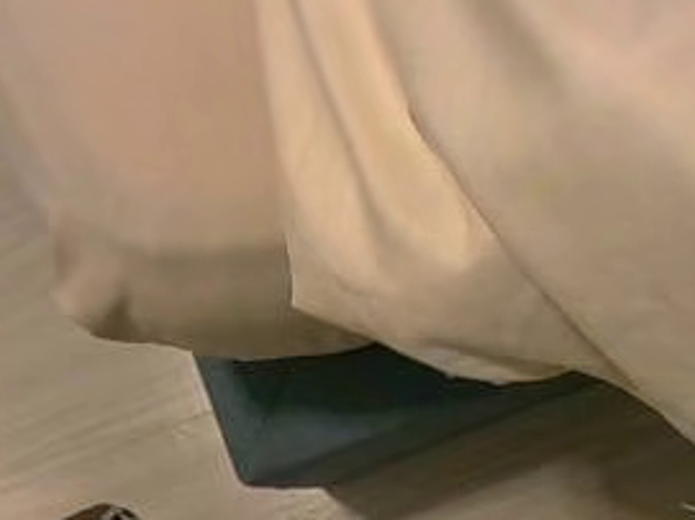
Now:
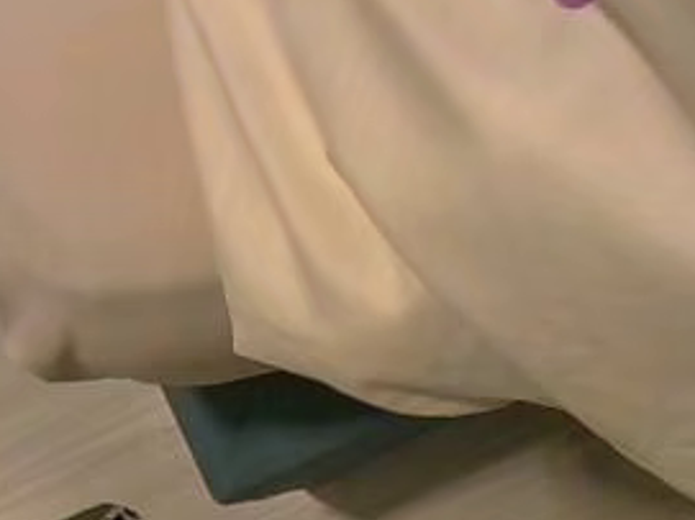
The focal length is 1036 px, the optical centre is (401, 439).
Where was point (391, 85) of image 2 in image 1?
[479, 38]
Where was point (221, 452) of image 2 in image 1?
[251, 433]
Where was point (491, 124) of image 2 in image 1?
[577, 73]
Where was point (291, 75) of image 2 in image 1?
[376, 34]
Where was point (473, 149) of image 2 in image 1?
[557, 98]
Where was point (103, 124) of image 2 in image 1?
[180, 84]
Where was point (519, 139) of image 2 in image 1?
[604, 87]
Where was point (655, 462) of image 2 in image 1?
out of view
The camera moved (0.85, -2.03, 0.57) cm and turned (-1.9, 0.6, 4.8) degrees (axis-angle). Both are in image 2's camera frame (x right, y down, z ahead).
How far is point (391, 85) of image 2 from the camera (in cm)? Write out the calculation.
Match in image 1: (479, 38)
Lens distortion: small
With the camera's turn undone = (479, 38) rotated by (1.9, -0.6, -4.8) degrees = (433, -7)
Disparity in y = -7 - 85 = -92 px
Pixels from centre = -7 - 439 = -446 px
Depth = (focal length * move down - pixels from centre * move ahead) / disparity = (1036 * (-2.03) - (-446) * 0.57) / (-92) = (-2103.08 - (-254.22)) / (-92) = -1848.86 / (-92) = 20.1 cm
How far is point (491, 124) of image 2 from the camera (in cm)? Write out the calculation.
Match in image 1: (577, 73)
Lens distortion: small
With the camera's turn undone = (577, 73) rotated by (1.9, -0.6, -4.8) degrees = (535, 21)
Disparity in y = 21 - 124 = -103 px
Pixels from centre = 21 - 439 = -418 px
Depth = (focal length * move down - pixels from centre * move ahead) / disparity = (1036 * (-2.03) - (-418) * 0.57) / (-103) = (-2103.08 - (-238.26)) / (-103) = -1864.82 / (-103) = 18.1 cm
